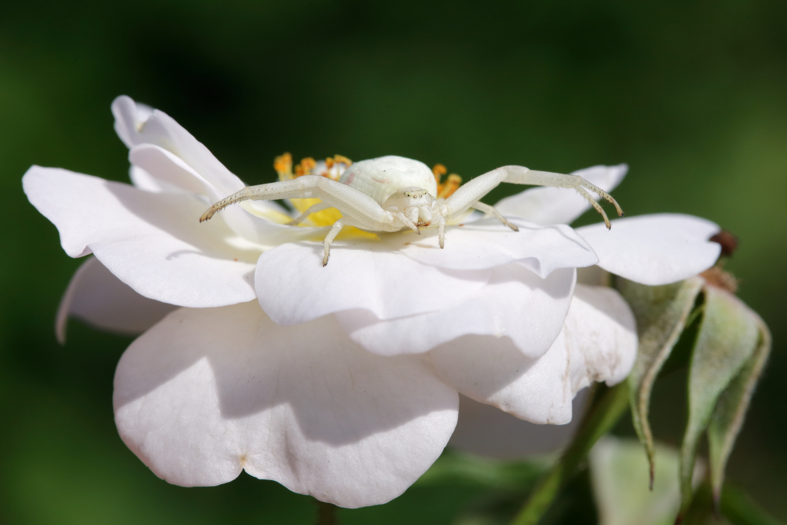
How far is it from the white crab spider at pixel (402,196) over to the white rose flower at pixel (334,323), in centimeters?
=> My estimate is 1.2 cm.
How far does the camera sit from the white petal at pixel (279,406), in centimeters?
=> 6.1 cm, roughly.
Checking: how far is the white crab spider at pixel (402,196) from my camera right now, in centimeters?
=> That's 7.0 cm.
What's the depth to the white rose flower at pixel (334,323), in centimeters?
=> Looks like 6.3 cm.
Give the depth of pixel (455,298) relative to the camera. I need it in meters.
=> 0.058 m.
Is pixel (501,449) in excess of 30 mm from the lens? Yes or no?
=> yes
